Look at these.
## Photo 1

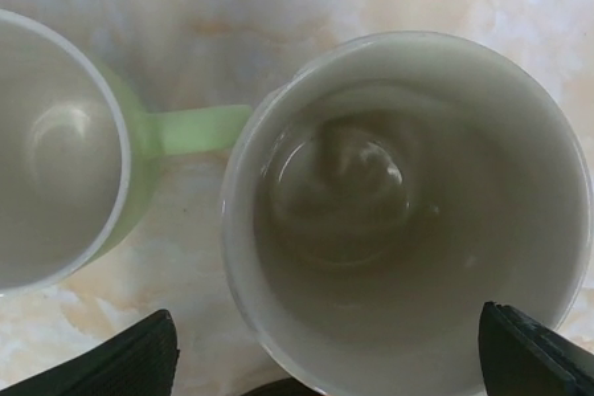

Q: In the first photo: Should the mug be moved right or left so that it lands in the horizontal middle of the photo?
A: left
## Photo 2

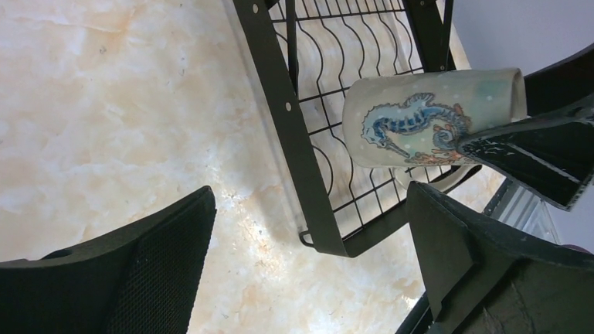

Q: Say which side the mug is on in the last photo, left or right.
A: right
